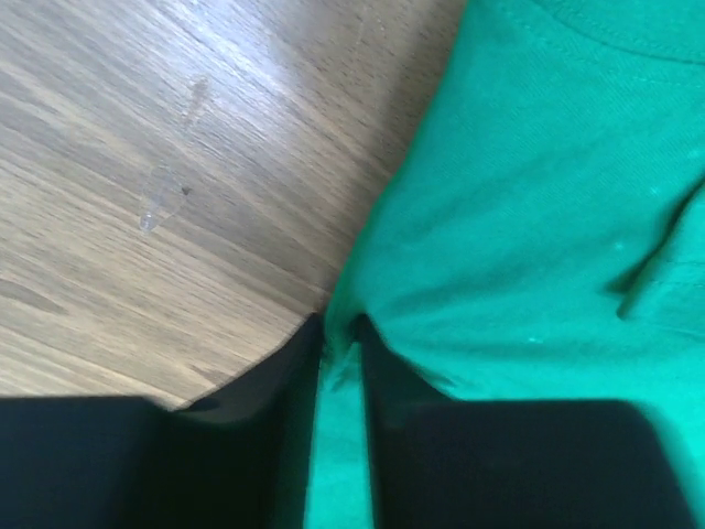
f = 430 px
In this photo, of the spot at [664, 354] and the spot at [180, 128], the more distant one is the spot at [664, 354].
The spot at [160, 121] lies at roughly 11.1 centimetres from the camera.
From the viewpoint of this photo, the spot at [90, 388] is 18.5 centimetres away.
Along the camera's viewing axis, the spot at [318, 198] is 12.3 centimetres out.
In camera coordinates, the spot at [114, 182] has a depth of 12.3 centimetres.
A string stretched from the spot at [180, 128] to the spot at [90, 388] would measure 13.4 centimetres.
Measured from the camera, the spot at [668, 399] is 17.0 centimetres away.
